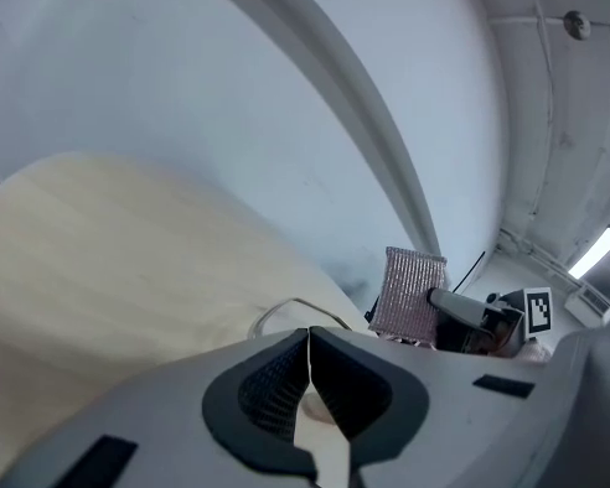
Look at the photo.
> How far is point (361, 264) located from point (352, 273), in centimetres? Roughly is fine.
~9 centimetres
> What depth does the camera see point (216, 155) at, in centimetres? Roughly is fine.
~65 centimetres
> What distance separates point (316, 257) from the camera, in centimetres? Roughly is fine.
~114 centimetres
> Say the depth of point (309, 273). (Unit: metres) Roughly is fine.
~0.70 metres
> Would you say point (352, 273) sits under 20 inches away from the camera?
no
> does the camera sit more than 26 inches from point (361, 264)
yes
